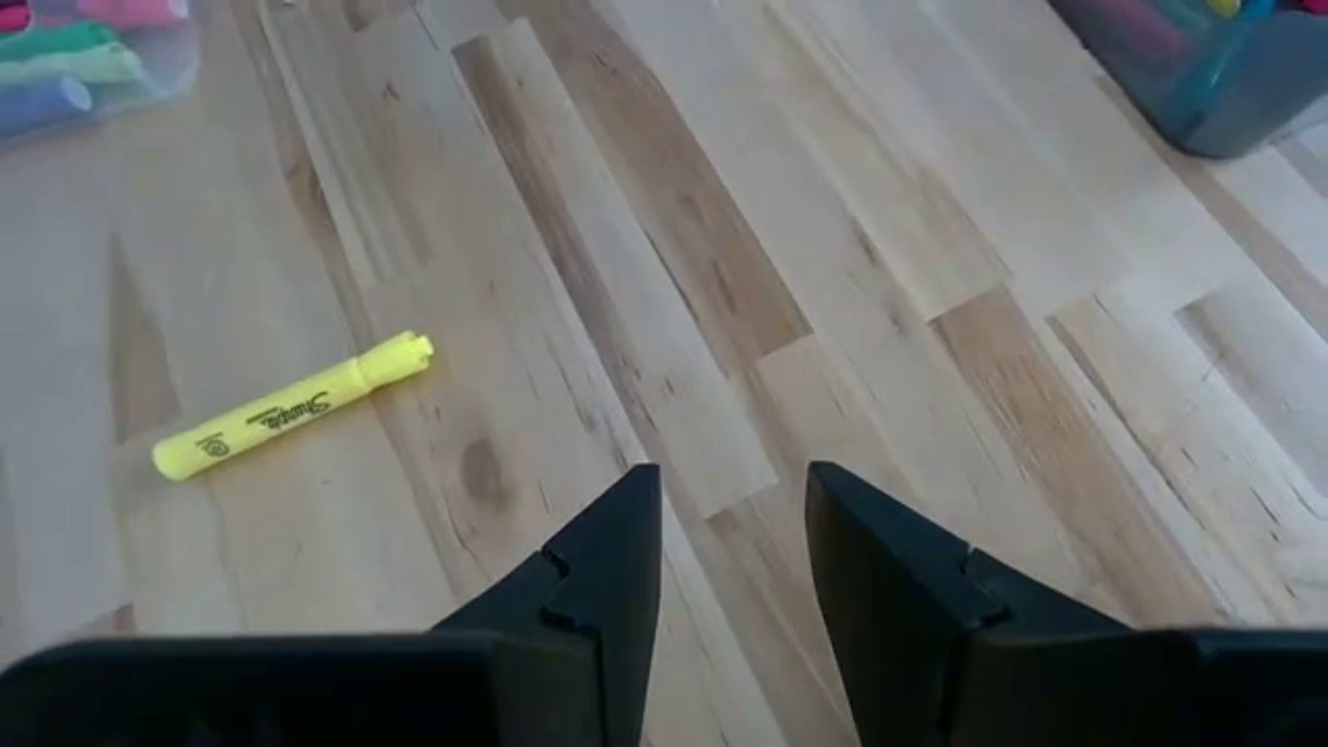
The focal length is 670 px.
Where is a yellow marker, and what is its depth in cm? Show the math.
Position in the image: (200, 447)
Edges: (159, 466), (429, 345)
Size in the image = √((429 − 159)² + (466 − 345)²) = 296 px
Actual size ≈ 12.3 cm
Depth = focal length × actual size ÷ size in the image = 670 × 12.3 ÷ 296 = 27.8 cm
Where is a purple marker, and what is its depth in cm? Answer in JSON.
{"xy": [44, 102], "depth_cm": 35.0}
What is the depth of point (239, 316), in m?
0.32
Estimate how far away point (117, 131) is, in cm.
35.7
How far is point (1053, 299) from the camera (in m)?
0.28
